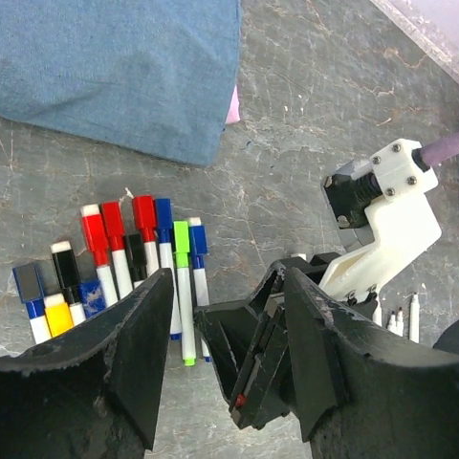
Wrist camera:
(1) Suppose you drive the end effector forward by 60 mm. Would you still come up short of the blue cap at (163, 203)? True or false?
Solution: true
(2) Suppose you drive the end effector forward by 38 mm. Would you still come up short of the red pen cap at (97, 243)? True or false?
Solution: true
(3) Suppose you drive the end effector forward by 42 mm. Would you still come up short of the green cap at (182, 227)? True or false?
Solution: true
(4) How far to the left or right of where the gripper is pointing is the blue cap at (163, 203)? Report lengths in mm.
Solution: Approximately 49 mm left.
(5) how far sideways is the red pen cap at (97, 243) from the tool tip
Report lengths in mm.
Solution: That's 88 mm left.
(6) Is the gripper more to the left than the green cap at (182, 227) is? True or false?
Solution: false
